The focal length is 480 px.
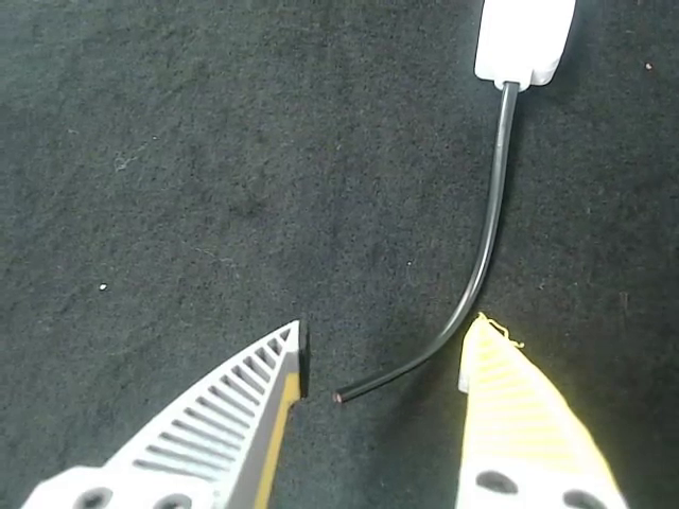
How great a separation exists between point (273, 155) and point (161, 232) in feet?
0.169

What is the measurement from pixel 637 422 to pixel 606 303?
0.035 meters

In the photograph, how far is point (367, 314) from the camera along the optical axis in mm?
163

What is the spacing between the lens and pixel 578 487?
0.246ft

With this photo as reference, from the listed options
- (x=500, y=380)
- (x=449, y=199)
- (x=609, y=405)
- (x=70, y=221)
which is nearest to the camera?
(x=500, y=380)

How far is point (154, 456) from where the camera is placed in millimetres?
83

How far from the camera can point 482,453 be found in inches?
3.54

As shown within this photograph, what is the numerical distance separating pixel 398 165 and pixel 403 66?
0.136 ft

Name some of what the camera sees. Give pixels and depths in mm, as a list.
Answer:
- socket (525, 37): 163 mm

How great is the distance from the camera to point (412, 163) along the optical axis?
175mm

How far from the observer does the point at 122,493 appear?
7.3cm

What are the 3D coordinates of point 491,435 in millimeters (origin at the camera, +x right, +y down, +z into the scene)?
(32, 36, 94)

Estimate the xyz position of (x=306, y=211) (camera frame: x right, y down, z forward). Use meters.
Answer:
(-0.008, -0.013, 0.176)

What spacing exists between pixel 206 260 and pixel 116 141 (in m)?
0.067

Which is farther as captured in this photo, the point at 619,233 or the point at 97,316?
the point at 97,316

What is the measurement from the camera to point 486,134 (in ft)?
0.567

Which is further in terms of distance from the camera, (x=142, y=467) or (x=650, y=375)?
(x=650, y=375)

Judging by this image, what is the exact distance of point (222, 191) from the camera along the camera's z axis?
185mm
